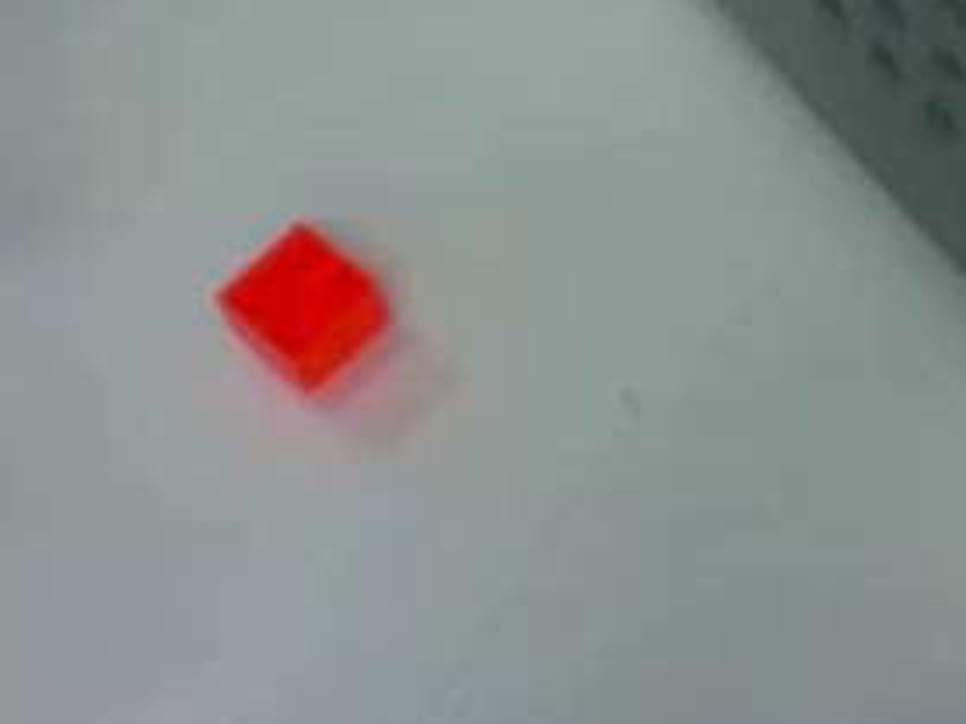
**how wide would u say the red block at <306, 306> is
Answer in inches. Format: JSON**
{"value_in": 0.7}

